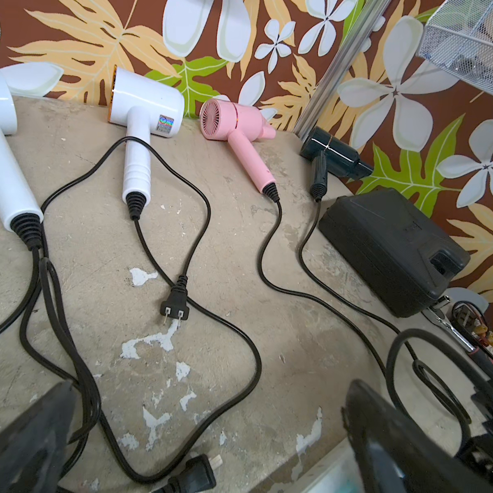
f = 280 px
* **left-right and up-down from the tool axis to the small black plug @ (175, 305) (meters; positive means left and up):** (0.035, -0.081)
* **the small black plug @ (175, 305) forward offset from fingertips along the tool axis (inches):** 5.8
